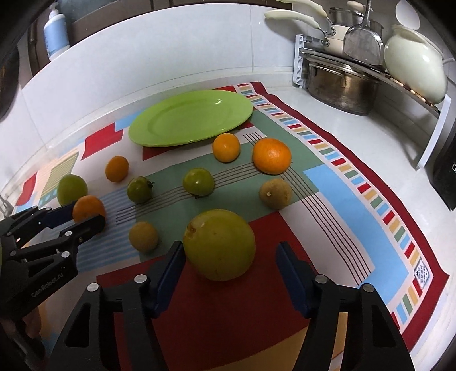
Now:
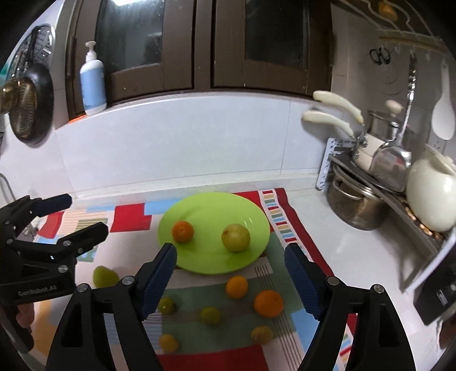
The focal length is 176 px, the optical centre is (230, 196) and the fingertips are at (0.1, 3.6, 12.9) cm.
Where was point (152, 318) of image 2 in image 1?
[125, 215]
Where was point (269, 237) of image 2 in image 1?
[252, 109]
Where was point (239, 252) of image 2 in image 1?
[222, 122]
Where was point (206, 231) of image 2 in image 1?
[182, 119]
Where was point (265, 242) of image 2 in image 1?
[249, 110]
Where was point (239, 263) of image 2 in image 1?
[223, 128]
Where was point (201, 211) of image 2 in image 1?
[175, 109]
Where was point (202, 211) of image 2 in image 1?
[176, 108]
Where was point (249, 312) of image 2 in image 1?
[249, 175]
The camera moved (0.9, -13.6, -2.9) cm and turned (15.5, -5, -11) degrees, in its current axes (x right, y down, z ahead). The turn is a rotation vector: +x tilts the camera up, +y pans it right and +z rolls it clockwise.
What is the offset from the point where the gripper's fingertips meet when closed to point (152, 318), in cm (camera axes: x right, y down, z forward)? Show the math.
Match in image 1: (125, 215)
Lens distortion: too large to triangulate
Estimated depth ≈ 19.4 cm
Right of the camera ≈ -11.5 cm
Down from the camera ≈ 18.0 cm
From the fingertips = (right, down, depth) − fingertips = (-11.5, 18.0, 19.4) − (0.1, 3.6, 12.9) = (-11.6, 14.4, 6.5) cm
Would closing now pinch that exact spot? no
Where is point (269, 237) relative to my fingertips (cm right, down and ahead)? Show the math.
Match in image 1: (252, 109)
Lens distortion: too large to triangulate
Estimated depth ≈ 31.4 cm
Right of the camera ≈ 7.2 cm
Down from the camera ≈ 7.6 cm
From the fingertips = (right, down, depth) − fingertips = (7.2, 7.6, 31.4) − (0.1, 3.6, 12.9) = (7.1, 4.0, 18.5) cm
Would closing now pinch that exact spot? no
